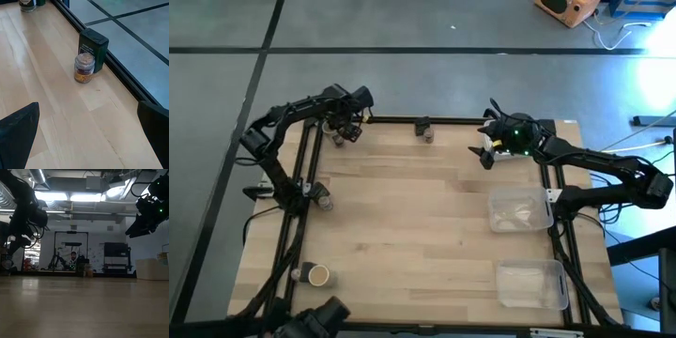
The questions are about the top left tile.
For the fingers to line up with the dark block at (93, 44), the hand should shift 31 millimeters to the right.
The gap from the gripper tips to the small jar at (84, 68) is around 198 millimeters.
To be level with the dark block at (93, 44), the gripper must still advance 213 millimeters.
